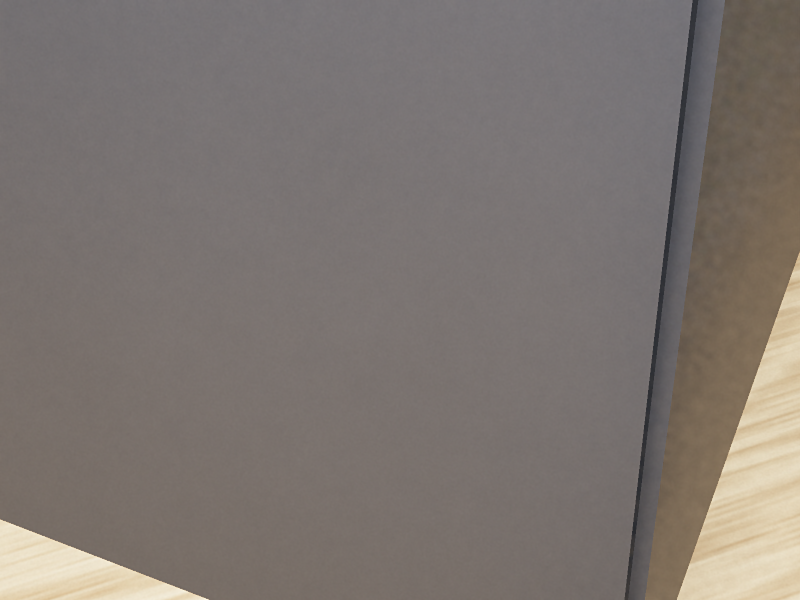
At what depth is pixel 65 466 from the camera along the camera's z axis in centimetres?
34.3

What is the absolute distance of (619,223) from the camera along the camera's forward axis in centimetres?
20.5

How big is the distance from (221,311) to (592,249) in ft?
0.284

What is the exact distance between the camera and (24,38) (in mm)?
235

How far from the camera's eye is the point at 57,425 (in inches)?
12.99

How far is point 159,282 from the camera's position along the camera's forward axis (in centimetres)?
26.9

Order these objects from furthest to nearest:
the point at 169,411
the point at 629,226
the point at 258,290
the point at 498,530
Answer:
the point at 169,411 > the point at 498,530 > the point at 258,290 > the point at 629,226

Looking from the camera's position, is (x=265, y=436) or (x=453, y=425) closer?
(x=453, y=425)

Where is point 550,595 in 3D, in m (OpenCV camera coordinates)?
(0.032, 0.063, 0.287)

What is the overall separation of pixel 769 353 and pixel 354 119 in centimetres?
23.6

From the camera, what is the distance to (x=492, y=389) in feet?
0.810

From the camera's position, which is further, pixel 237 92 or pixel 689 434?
pixel 689 434

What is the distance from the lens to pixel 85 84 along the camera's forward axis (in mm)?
237

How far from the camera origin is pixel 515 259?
8.69 inches

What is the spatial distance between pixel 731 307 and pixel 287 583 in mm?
131

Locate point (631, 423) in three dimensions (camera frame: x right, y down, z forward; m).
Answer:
(0.041, 0.022, 0.237)

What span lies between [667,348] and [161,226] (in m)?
0.098

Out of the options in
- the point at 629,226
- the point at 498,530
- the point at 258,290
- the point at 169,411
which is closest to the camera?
the point at 629,226

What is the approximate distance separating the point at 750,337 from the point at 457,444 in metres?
0.121

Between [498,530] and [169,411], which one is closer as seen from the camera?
[498,530]

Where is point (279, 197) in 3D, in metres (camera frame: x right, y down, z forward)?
(-0.021, -0.018, 0.235)

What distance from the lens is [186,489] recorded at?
32.4 centimetres

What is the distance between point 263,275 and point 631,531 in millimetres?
86
